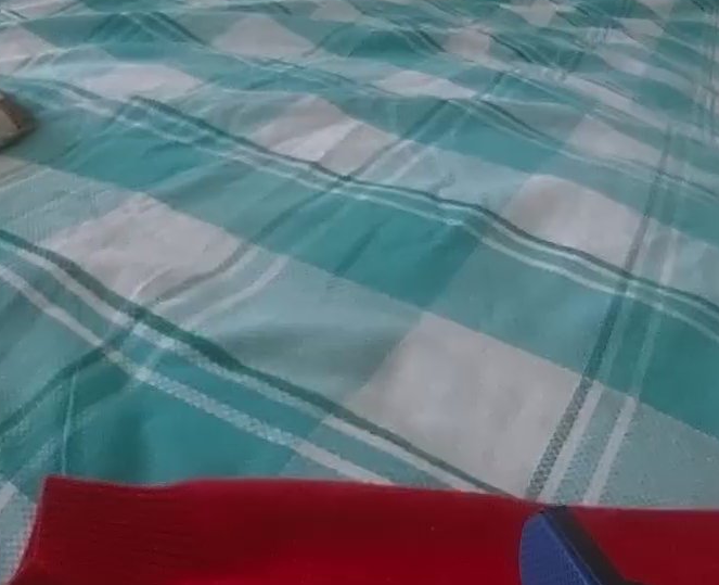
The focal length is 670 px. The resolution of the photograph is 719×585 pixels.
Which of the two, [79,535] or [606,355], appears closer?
[79,535]

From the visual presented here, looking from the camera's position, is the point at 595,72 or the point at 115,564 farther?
the point at 595,72

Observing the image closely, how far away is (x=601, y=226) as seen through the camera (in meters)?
0.38

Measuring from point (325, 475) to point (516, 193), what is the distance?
0.789ft

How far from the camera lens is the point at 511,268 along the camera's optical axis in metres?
0.33

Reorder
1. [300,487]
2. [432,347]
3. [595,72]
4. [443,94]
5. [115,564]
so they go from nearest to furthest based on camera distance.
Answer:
1. [115,564]
2. [300,487]
3. [432,347]
4. [443,94]
5. [595,72]

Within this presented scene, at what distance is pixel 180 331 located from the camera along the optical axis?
0.883 ft

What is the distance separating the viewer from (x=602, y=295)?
324 mm

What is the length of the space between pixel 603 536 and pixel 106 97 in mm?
439

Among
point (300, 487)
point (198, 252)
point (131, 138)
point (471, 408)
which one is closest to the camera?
point (300, 487)

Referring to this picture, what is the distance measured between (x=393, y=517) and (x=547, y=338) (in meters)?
0.13

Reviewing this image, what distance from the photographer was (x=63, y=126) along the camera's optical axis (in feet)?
1.39

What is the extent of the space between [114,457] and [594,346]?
20.9 cm

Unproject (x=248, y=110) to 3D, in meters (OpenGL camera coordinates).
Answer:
(-0.076, 0.130, -0.459)

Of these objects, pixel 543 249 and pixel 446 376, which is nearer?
pixel 446 376

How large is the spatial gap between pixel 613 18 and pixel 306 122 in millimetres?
817

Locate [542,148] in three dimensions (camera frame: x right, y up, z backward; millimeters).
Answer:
(135, 104, -468)

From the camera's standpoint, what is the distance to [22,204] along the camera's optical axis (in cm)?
33.7

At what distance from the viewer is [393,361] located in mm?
272

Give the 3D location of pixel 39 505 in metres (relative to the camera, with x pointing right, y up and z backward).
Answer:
(-0.101, -0.068, -0.189)

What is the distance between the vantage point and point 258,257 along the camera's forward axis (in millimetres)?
318

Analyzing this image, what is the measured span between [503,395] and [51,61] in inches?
19.04

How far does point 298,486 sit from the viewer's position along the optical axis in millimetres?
210
